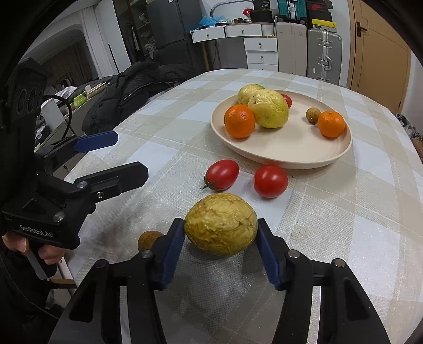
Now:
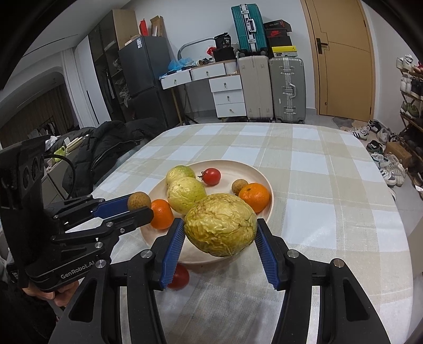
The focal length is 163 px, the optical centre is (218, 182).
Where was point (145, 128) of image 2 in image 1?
[180, 71]
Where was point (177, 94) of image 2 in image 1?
[207, 49]
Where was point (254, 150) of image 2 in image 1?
[312, 95]
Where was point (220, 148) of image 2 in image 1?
[276, 88]
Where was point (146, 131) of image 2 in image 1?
[180, 74]
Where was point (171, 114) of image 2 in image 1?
[200, 67]
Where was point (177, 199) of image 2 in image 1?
[265, 105]
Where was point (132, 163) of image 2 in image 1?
[176, 92]
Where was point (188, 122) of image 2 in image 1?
hidden
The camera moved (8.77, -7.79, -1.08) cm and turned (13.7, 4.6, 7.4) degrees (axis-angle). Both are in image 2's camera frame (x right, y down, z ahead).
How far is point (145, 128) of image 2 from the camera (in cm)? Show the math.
In image 1: (180, 71)
Lens distortion: too large to triangulate
Depth by eye ≈ 90.2 cm
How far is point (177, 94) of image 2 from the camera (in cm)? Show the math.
In image 1: (207, 49)
Lens distortion: too large to triangulate
Depth by eye ≈ 209.8 cm
